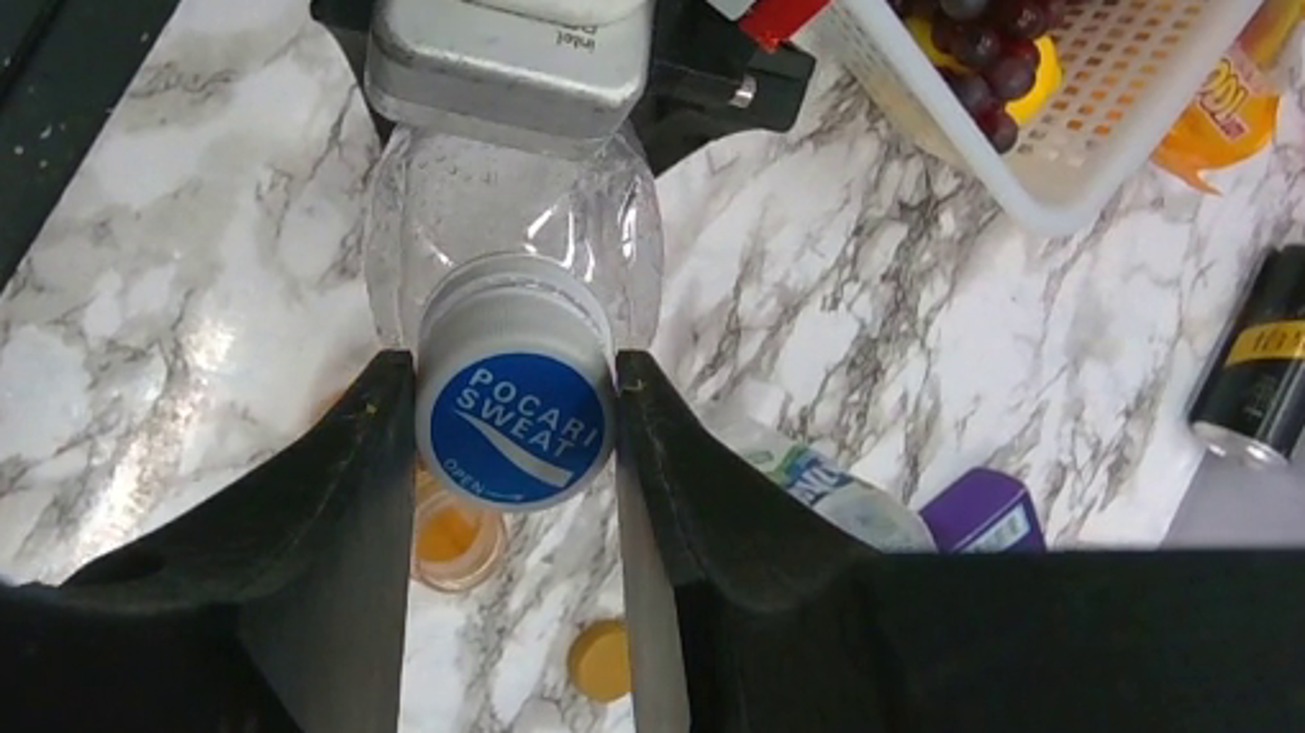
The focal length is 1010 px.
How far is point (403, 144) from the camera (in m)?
0.178
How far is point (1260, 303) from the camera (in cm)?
67.1
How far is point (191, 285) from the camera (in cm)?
41.4
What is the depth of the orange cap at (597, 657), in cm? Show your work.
Actual size ≈ 4.2 cm
Opposite edges: (594, 622), (603, 703)
Size in pixels = √((603 − 594)² + (703 − 622)²) = 81 px
Distance = focal length × actual size ÷ size in pixels = 1010 × 4.2 ÷ 81 = 52.4 cm
